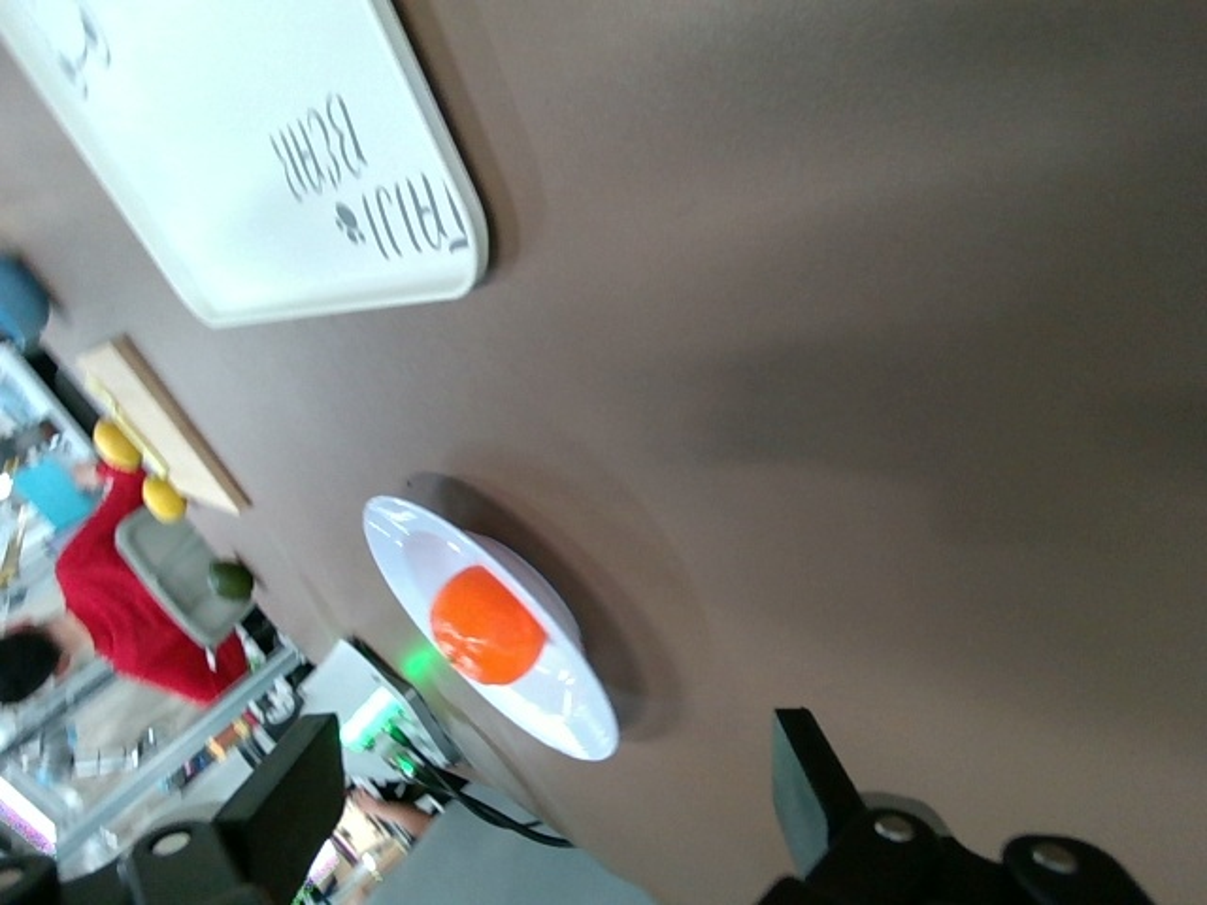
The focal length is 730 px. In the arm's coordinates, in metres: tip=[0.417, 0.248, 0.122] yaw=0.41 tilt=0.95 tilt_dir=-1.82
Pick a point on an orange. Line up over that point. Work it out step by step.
Orange: at (487, 632)
Where the gripper would land: (821, 429)
Error right in the image: about -0.138 m
Error up in the image: about -0.215 m
Image right, in the arm's axes = (cos(yaw), sin(yaw)) = (cos(0.41), sin(0.41)) = (0.917, 0.399)
Image up, in the arm's axes = (-sin(yaw), cos(yaw)) = (-0.399, 0.917)
Move = error right * image right + error up * image up = -0.138 * (0.917, 0.399) + (-0.215) * (-0.399, 0.917) = (-0.041, -0.252) m
Target = tip + move = (0.417, 0.248) + (-0.041, -0.252) = (0.376, -0.004) m
Distance to move = sqrt((-0.041)^2 + (-0.252)^2) = 0.255 m
Lined up before the move (within 0.02 m)? 0.255 >= 0.02, so no
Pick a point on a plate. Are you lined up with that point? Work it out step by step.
Plate: at (555, 702)
Where the gripper would land: (821, 429)
Error right in the image: about -0.110 m
Error up in the image: about -0.301 m
Image right, in the arm's axes = (cos(yaw), sin(yaw)) = (cos(0.41), sin(0.41)) = (0.917, 0.399)
Image up, in the arm's axes = (-sin(yaw), cos(yaw)) = (-0.399, 0.917)
Move = error right * image right + error up * image up = -0.110 * (0.917, 0.399) + (-0.301) * (-0.399, 0.917) = (0.019, -0.320) m
Target = tip + move = (0.417, 0.248) + (0.019, -0.320) = (0.436, -0.072) m
Distance to move = sqrt(0.019^2 + (-0.320)^2) = 0.321 m
Lined up (within 0.02 m)? 0.321 >= 0.02, so no
